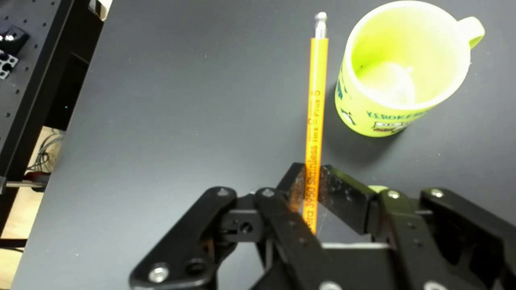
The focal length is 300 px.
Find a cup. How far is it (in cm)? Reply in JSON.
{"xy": [409, 45], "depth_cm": 26.1}
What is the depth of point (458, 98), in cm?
29.6
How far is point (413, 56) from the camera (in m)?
0.270
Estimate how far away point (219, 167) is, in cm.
32.1
